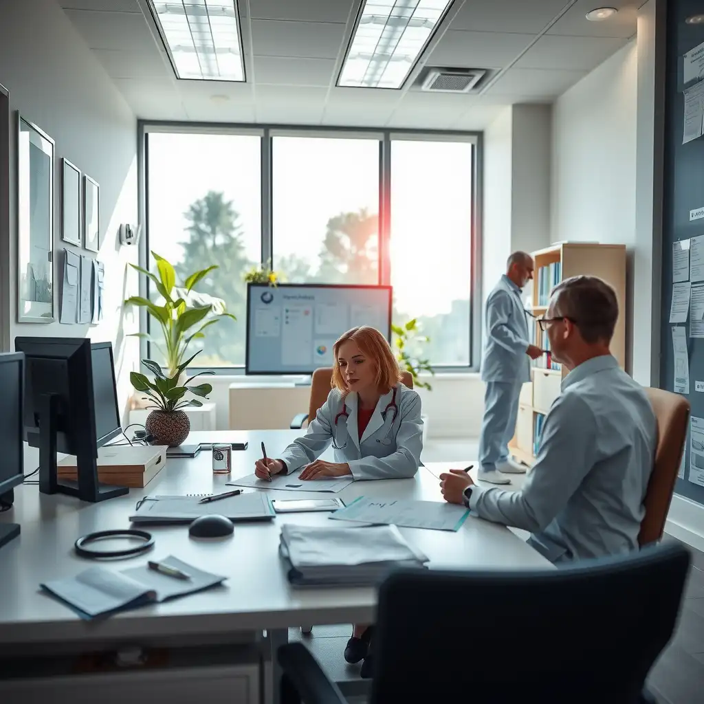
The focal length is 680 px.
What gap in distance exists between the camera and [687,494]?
135 inches

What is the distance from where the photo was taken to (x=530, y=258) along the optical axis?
4.53 metres

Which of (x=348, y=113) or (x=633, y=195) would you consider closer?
(x=633, y=195)

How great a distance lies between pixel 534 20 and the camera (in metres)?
3.95

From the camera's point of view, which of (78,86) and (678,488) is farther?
(78,86)

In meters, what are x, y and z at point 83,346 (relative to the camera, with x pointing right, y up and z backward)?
(-0.66, 0.01, -1.67)

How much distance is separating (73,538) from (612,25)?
13.3 feet

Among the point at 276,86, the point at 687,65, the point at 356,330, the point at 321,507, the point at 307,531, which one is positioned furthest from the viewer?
the point at 276,86

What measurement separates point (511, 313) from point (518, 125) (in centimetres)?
191

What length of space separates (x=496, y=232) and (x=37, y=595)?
5.40 m

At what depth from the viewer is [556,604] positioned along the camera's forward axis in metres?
0.70

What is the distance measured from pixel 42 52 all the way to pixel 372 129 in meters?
3.24

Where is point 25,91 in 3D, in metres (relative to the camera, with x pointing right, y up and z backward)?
(-1.56, 1.24, -3.25)

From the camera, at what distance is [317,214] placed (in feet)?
20.6

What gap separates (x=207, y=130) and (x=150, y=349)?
202 centimetres

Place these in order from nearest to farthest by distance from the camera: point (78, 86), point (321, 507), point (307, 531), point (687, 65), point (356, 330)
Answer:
point (307, 531) < point (321, 507) < point (356, 330) < point (687, 65) < point (78, 86)

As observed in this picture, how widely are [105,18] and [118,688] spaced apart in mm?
3893

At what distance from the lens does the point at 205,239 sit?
6156mm

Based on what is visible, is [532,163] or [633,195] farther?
[532,163]

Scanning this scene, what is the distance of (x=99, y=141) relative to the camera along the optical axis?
467 centimetres

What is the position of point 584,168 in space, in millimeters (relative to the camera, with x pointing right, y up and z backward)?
(1685, 1336, -4945)

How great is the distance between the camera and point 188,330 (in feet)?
19.2

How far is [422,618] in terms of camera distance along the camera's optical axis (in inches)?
27.5
